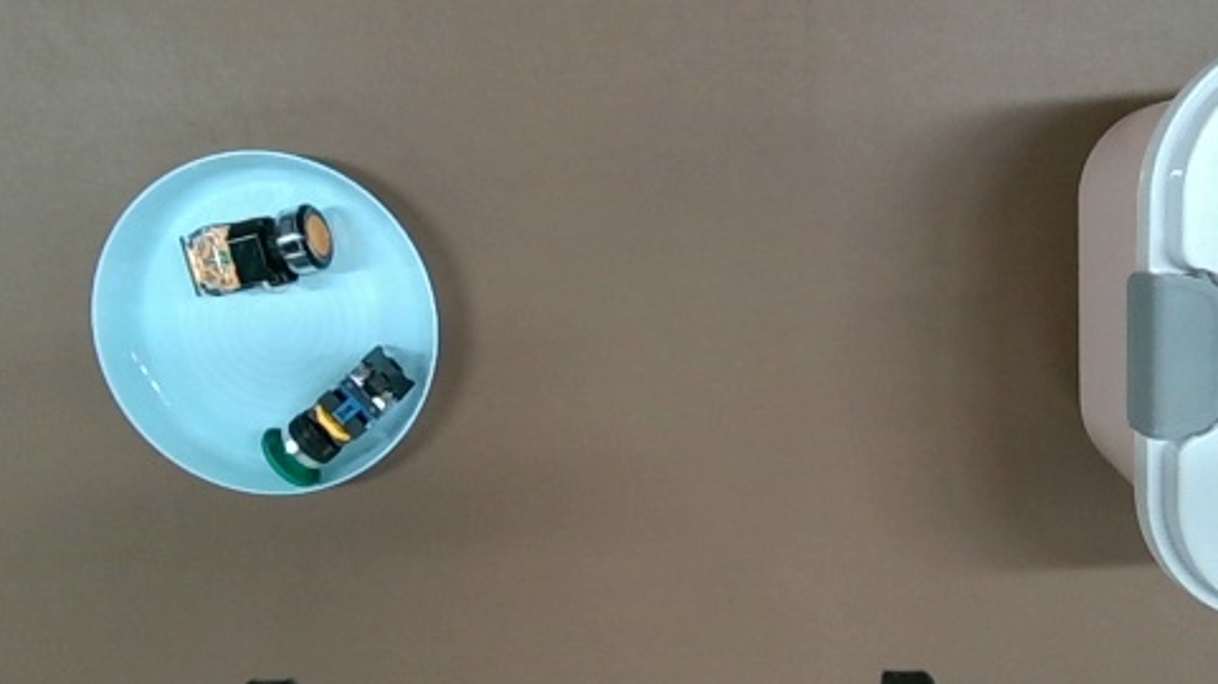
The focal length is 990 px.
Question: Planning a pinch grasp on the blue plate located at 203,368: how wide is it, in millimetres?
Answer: 186 millimetres

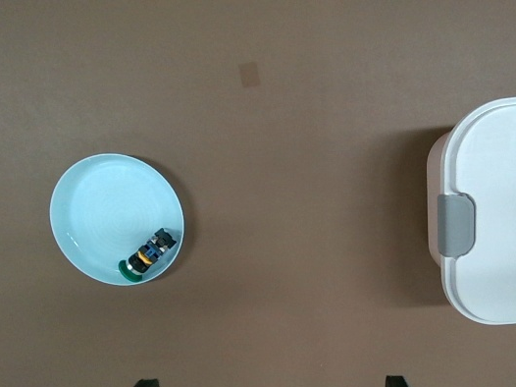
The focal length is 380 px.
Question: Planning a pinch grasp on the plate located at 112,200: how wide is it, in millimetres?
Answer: 187 millimetres

